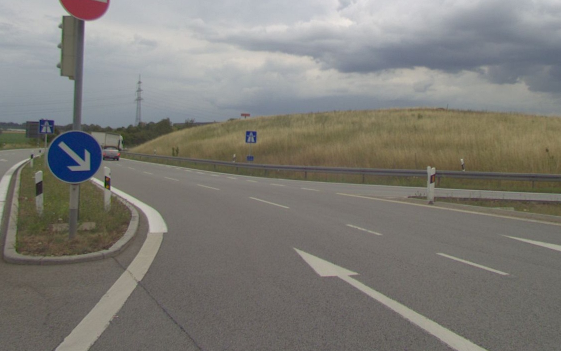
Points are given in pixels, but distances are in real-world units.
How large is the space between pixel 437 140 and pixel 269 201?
25.0 metres

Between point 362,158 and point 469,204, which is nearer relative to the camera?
point 469,204

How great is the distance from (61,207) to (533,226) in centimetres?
1014

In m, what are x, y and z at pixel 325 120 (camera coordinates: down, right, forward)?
(-6.84, 5.73, 63.23)

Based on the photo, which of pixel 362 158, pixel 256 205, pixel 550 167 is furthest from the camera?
pixel 362 158

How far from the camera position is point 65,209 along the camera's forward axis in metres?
10.9

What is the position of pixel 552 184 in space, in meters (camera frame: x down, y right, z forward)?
(0.40, 12.99, 23.56)

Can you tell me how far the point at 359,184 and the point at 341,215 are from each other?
521 inches

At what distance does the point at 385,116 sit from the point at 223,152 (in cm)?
1917

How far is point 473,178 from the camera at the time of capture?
22204 mm

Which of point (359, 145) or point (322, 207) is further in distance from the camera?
point (359, 145)

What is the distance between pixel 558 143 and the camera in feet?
99.1

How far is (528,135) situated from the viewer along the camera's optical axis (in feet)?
116

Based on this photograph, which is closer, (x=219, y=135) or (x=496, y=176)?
(x=496, y=176)

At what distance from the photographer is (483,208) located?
12.7 metres

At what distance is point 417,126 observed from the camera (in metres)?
44.4

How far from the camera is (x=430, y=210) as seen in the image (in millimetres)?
13140

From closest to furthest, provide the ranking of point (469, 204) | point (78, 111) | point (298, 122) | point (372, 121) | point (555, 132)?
point (78, 111)
point (469, 204)
point (555, 132)
point (372, 121)
point (298, 122)

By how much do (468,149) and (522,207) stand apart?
19.9 meters

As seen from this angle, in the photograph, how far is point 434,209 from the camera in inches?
525

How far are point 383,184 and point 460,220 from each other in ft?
45.1

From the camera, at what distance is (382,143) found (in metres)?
37.3

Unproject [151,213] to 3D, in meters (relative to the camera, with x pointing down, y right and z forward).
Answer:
(0.81, -2.89, 11.43)
